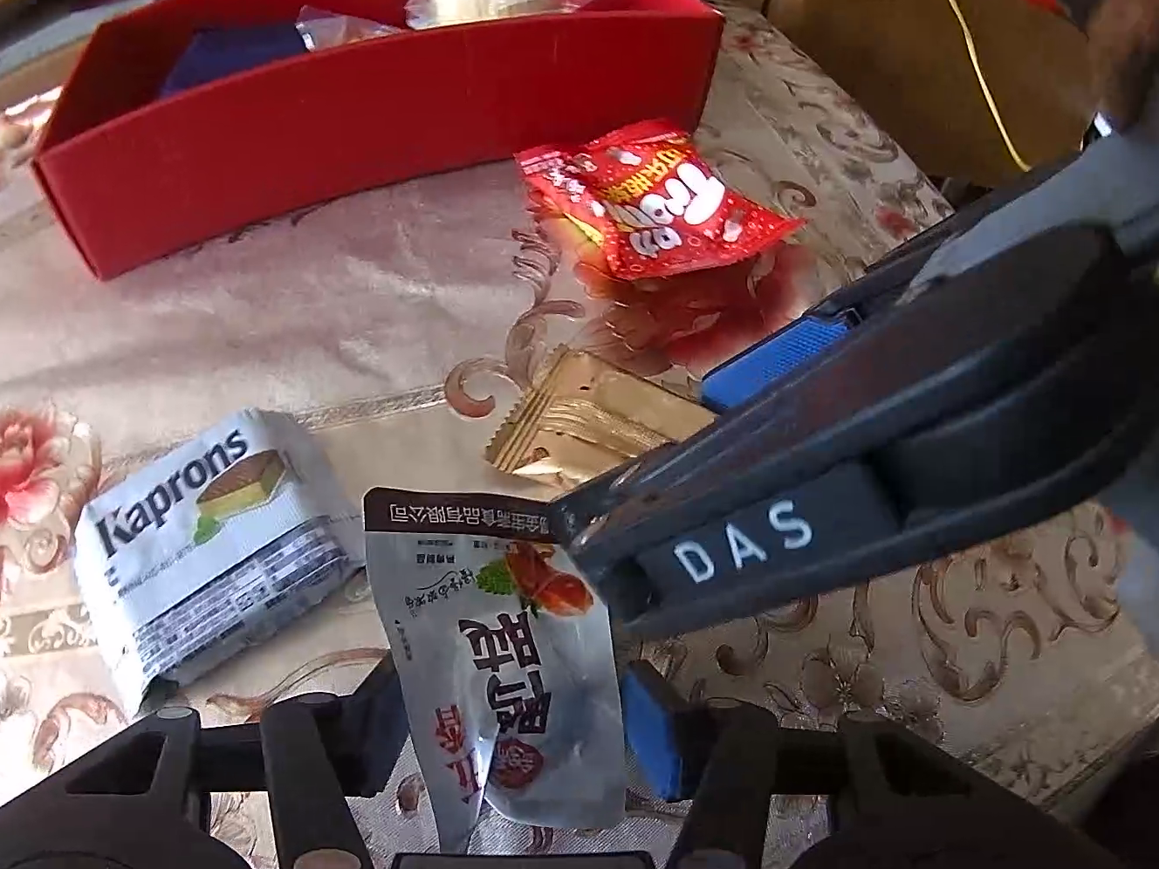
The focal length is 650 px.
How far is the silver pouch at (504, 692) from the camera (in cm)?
14.8
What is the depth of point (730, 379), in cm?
17.6
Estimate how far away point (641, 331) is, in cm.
21.2
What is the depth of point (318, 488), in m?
0.172
